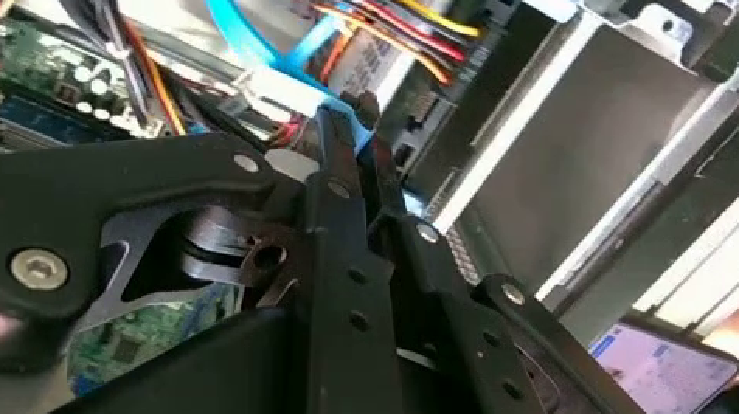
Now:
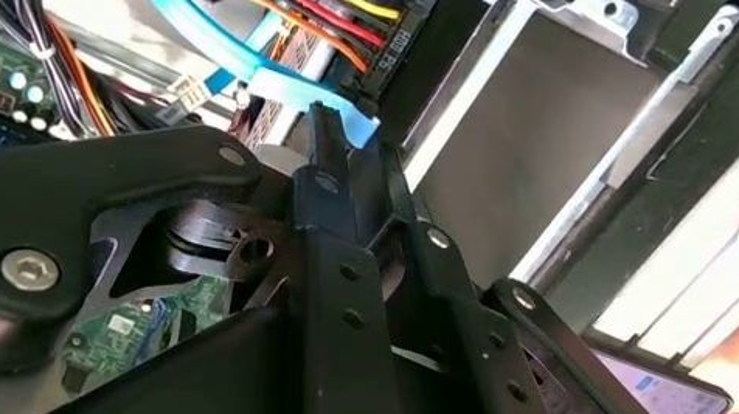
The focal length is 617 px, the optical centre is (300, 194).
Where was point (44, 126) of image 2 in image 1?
[106, 116]
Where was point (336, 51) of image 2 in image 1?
[416, 63]
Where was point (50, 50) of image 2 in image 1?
[127, 50]
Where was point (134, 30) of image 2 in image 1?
[187, 22]
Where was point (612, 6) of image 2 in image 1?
[669, 23]
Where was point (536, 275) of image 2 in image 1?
[588, 261]
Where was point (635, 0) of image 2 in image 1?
[693, 20]
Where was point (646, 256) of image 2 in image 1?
[690, 244]
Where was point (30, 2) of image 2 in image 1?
[111, 8]
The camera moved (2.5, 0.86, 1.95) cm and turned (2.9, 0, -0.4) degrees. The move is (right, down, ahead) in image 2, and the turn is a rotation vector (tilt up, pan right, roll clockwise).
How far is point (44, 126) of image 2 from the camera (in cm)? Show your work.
In image 1: (106, 116)
Lens distortion: small
Without the rotation = (106, 116) rotated by (-2.9, 0, 0.4) degrees = (107, 146)
Parallax in x = 107 - 44 = 63 px
Pixels from centre = 107 - 300 = -193 px
Depth = (focal length × move right - pixels from centre × move ahead) / parallax = (617 × 2.5 - (-193) × 1.95) / 63 = (1542.5 - (-376.35)) / 63 = 1918.85 / 63 = 30.5 cm
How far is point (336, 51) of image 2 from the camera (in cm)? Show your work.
In image 1: (416, 63)
Lens distortion: small
Without the rotation = (416, 63) rotated by (-2.9, 0, 0.4) degrees = (416, 96)
Parallax in x = 416 - 336 = 80 px
Pixels from centre = 416 - 300 = 116 px
Depth = (focal length × move right - pixels from centre × move ahead) / parallax = (617 × 2.5 - 116 × 1.95) / 80 = (1542.5 - 226.2) / 80 = 1316.3 / 80 = 16.5 cm
